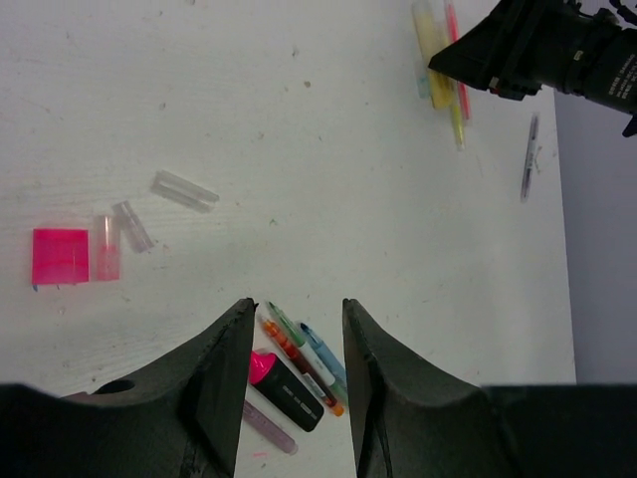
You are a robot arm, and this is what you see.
measured distance the thin grey pen located at (529, 159) to the point at (614, 97):
12 inches
the point at (615, 269) observed depth:
26 inches
camera-nearest of the pink cap located at (60, 256) and the thin grey pen located at (529, 159):
the pink cap
distant one of the point at (614, 97), the point at (215, 369):
the point at (614, 97)
